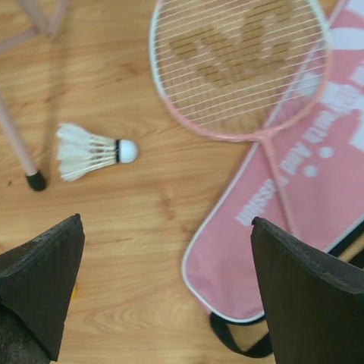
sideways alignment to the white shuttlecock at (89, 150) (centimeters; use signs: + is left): 9
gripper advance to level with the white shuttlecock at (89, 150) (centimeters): 17
